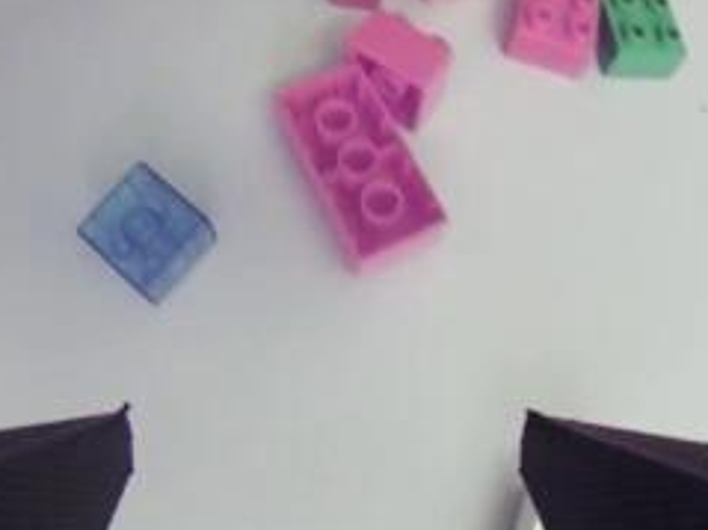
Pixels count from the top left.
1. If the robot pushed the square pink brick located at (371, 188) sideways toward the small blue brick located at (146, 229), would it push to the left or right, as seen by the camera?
Left.
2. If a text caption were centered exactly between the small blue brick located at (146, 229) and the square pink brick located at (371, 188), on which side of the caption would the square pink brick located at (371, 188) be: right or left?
Right.
